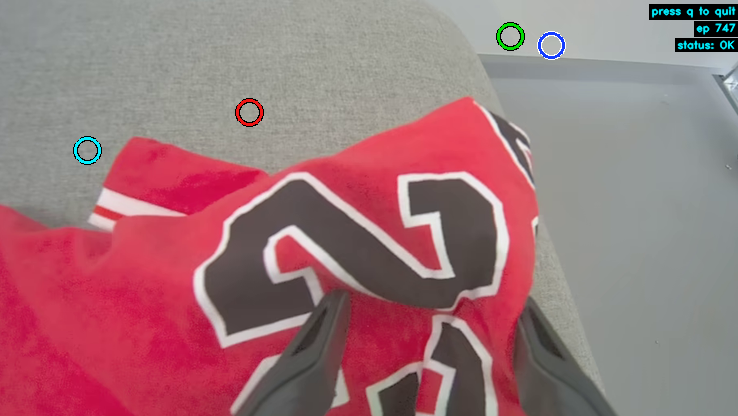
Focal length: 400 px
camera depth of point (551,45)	28.4 inches.
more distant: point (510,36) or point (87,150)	Point (510,36).
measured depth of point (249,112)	9.3 inches.
